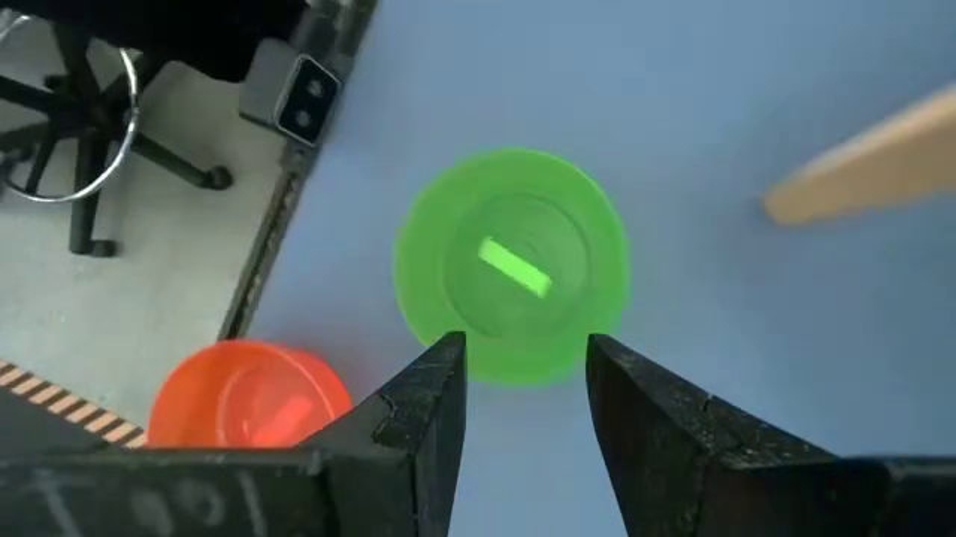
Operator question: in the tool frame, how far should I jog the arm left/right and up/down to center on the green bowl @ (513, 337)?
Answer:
The alignment correction needed for the green bowl @ (513, 337) in gripper coordinates is 0.7 centimetres to the right and 7.5 centimetres down.
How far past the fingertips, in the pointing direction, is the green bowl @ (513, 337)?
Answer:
The forward offset of the green bowl @ (513, 337) from the gripper's fingertips along the approach axis is 14.7 centimetres.
